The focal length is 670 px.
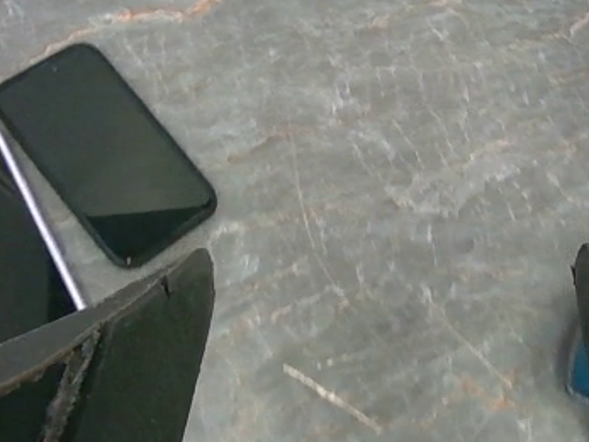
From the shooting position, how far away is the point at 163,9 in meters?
0.488

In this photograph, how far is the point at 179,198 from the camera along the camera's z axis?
1.429ft

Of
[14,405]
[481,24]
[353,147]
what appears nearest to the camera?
[14,405]

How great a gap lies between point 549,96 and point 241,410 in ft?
1.028

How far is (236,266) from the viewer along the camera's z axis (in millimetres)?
431

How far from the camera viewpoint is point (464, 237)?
17.49 inches

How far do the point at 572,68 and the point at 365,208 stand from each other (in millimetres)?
208

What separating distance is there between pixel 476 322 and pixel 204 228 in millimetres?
185

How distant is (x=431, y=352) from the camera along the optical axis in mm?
419

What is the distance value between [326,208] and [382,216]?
3.8 cm

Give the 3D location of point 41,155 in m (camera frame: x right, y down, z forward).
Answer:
(-0.155, -0.041, 0.441)

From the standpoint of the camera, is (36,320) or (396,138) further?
(396,138)

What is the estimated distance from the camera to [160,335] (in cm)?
12.4

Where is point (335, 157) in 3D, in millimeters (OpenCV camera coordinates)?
(29, -44, 458)

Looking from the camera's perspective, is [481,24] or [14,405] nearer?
[14,405]

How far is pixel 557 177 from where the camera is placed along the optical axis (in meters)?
0.462

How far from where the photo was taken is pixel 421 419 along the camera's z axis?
1.332 feet

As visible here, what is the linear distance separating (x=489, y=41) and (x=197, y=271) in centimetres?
41.7

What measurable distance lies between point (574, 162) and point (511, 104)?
0.064 meters

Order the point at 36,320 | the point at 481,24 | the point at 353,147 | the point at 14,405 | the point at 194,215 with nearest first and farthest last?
the point at 14,405 → the point at 36,320 → the point at 194,215 → the point at 353,147 → the point at 481,24

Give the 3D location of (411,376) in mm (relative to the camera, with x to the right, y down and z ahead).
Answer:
(73, 97, 414)

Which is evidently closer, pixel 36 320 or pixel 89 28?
pixel 36 320

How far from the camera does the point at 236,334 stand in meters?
0.418
